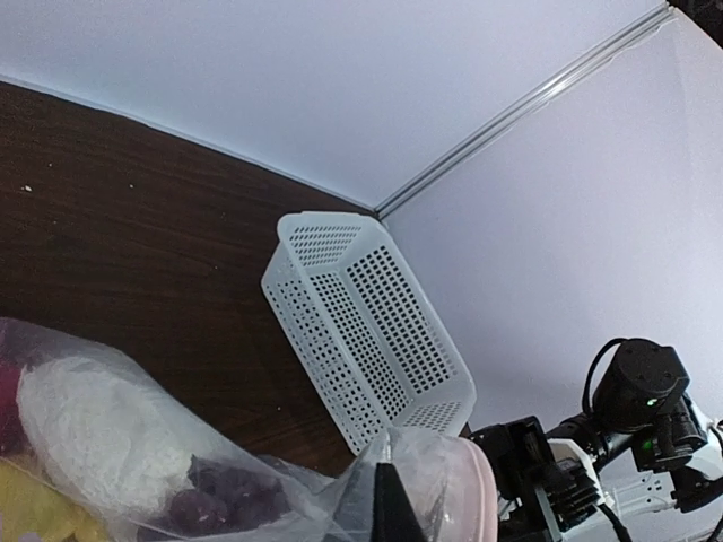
What depth would a depth sensor at the camera report for the spot at column 284, row 278? (Unit: mm) Digits only.

449

What's the depth of the spot at column 196, row 59 in this frame? (Unit: mm) Digits only.

441

what depth is the spot at column 189, row 250 at
(Unit: mm) Digits only.

434

Estimate the distance between the camera and the spot at column 656, row 381. (Unit: mm) Digits only.

225

Please tell me whether the spot at column 337, row 288 or the spot at column 94, row 68 is farther from the camera.

spot at column 337, row 288

Distance of the spot at column 337, row 288 relative to the spot at column 94, row 68? (Unit: mm) Digits only.

515

How far off is the spot at column 658, row 323 from whoever took this picture? (Unit: mm) Digits only.

593

